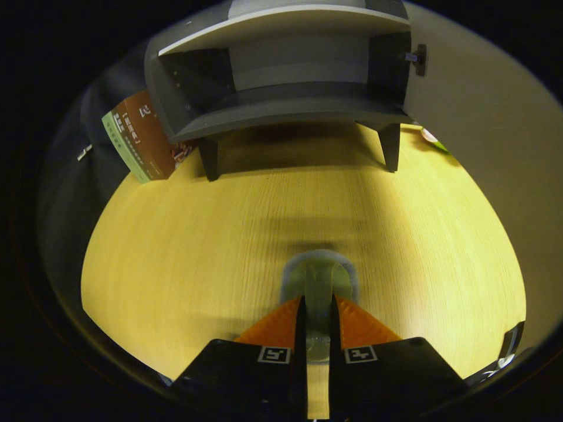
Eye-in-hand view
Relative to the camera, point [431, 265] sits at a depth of 0.168 meters.
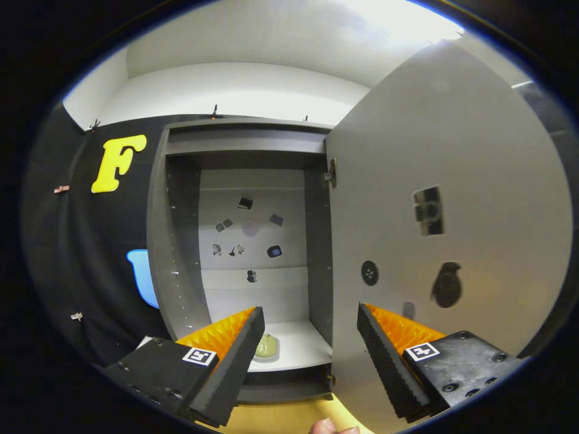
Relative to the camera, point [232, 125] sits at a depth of 0.375 meters.
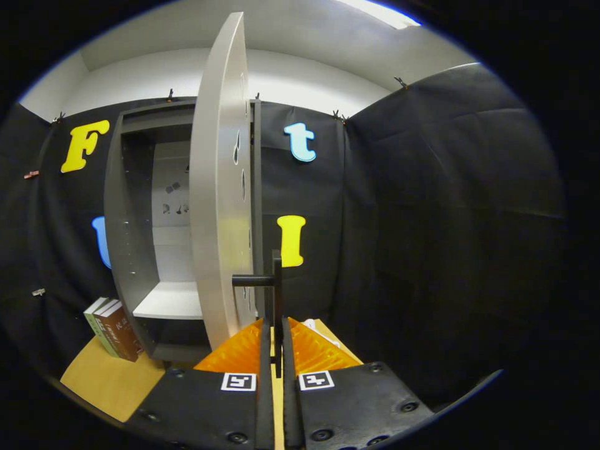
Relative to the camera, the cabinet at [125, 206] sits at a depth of 0.423 meters.
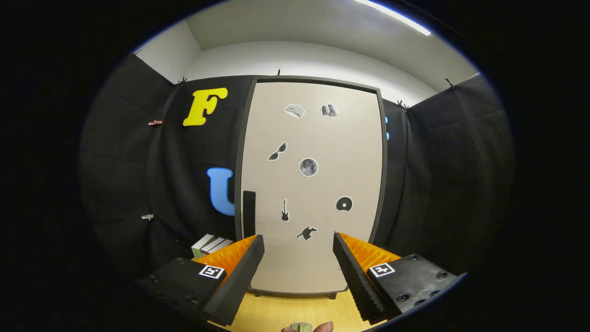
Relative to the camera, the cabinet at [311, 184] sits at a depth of 0.348 meters.
